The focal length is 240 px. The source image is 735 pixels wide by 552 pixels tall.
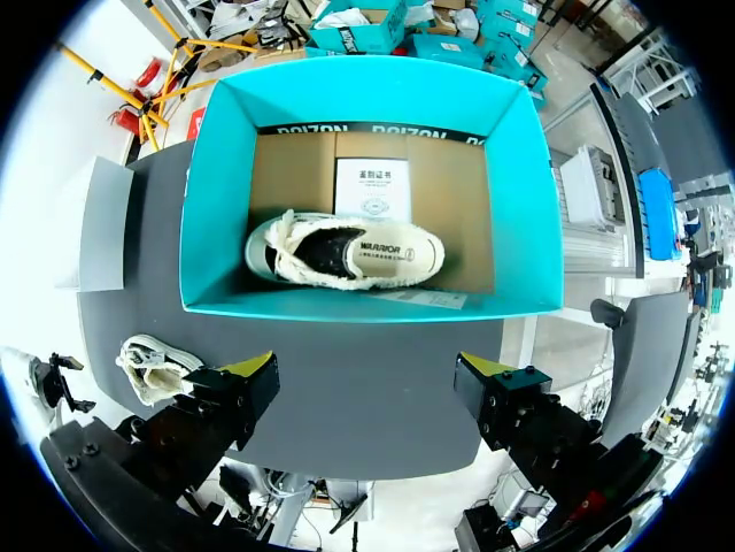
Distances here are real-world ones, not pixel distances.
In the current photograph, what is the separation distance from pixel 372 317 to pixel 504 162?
11.72 inches

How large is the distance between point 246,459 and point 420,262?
527mm

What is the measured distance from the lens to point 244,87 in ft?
0.713

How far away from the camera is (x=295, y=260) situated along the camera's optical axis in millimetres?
260

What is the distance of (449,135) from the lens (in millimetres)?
324

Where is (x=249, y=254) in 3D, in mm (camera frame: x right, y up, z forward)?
(-157, 25, 291)

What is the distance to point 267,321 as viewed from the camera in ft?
1.139

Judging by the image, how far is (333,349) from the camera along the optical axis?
1.144ft

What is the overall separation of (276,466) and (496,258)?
56.9cm

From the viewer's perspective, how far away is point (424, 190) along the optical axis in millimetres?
343

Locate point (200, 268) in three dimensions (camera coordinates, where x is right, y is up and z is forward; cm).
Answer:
(-18.9, 0.6, 22.4)

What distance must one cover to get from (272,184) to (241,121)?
11.8cm

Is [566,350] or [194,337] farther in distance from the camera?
[566,350]

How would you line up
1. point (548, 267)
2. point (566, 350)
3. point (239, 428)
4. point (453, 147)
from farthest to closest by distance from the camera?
1. point (566, 350)
2. point (453, 147)
3. point (548, 267)
4. point (239, 428)

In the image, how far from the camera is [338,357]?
349 mm

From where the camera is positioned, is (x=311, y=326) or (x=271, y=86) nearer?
(x=271, y=86)

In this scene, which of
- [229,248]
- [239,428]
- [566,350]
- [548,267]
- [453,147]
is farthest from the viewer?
[566,350]

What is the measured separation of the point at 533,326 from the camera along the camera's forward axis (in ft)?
3.349

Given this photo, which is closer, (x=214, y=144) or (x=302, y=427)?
(x=214, y=144)

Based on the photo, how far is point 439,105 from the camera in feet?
0.867

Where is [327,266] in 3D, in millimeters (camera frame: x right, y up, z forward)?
(-45, 8, 264)

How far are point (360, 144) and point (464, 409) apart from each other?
0.477 m

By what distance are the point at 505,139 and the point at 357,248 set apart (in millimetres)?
273
